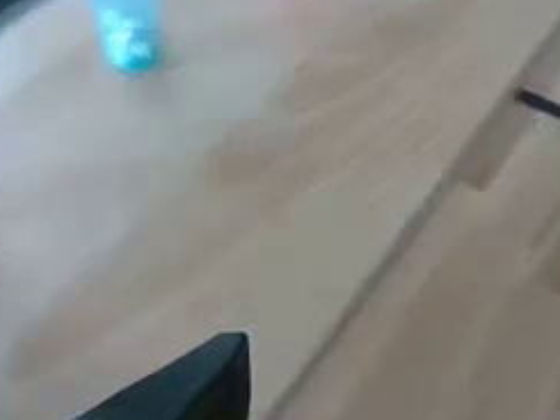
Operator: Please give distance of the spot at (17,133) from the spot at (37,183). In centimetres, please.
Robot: Approx. 2.8 cm.
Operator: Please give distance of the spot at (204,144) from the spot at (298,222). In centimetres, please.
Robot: Approx. 5.1 cm.
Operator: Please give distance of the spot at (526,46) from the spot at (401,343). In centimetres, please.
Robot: Approx. 16.7 cm.
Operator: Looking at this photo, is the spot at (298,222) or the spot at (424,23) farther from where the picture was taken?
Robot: The spot at (424,23).
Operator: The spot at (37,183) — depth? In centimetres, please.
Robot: Approx. 27.5 cm.
